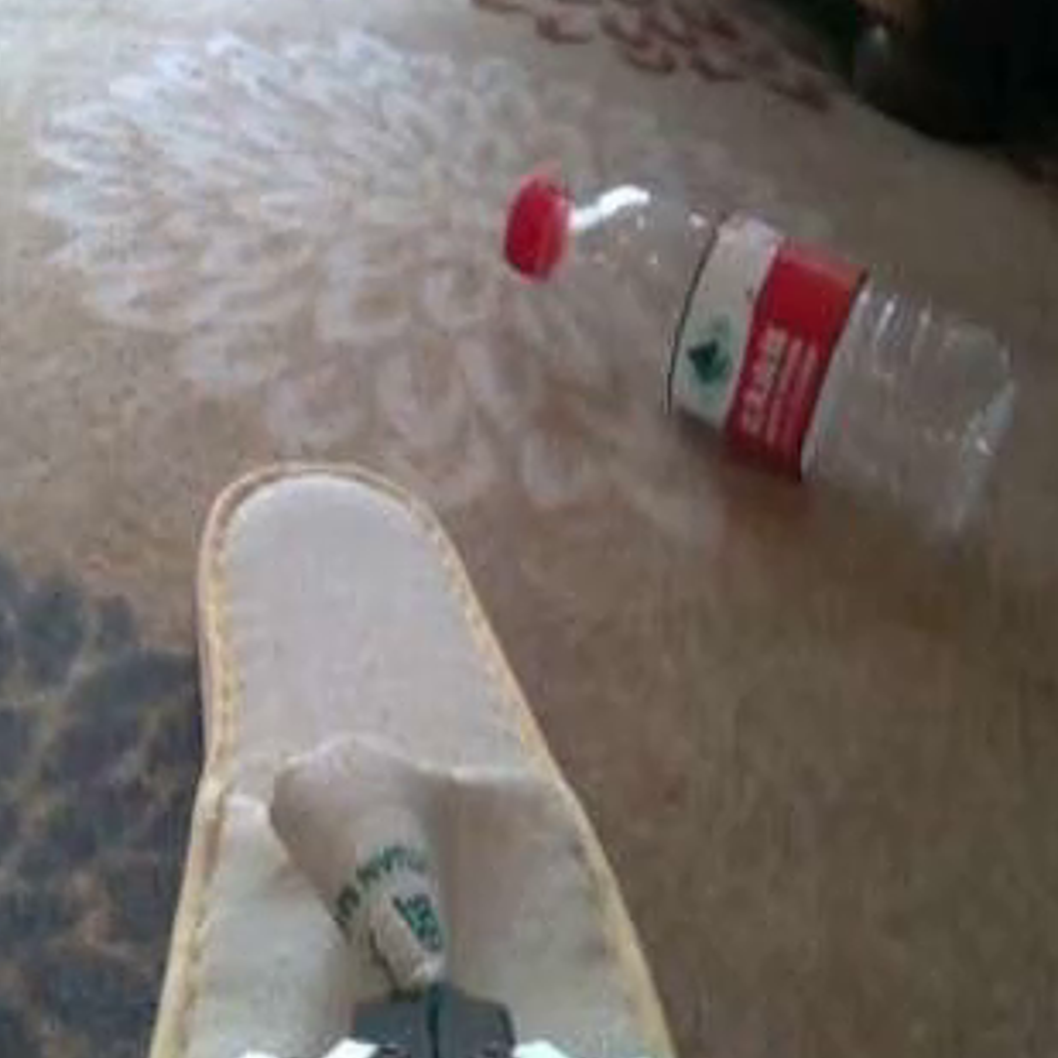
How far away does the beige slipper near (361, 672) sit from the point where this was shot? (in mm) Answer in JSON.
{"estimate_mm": 300}

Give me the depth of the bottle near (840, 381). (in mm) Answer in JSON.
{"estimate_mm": 401}

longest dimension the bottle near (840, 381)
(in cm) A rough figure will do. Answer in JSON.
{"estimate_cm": 20}

